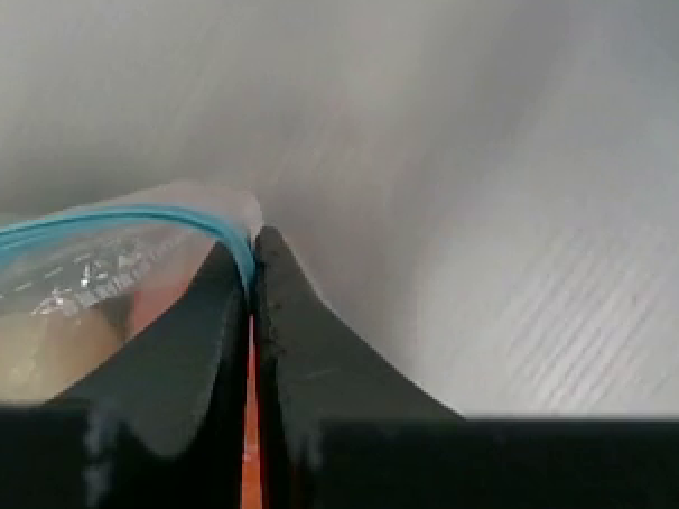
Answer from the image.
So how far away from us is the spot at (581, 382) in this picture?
It's 326 mm away.
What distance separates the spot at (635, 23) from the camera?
It's about 308 mm away.
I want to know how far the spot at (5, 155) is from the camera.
334 mm.
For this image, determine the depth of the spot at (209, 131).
326 mm from the camera.
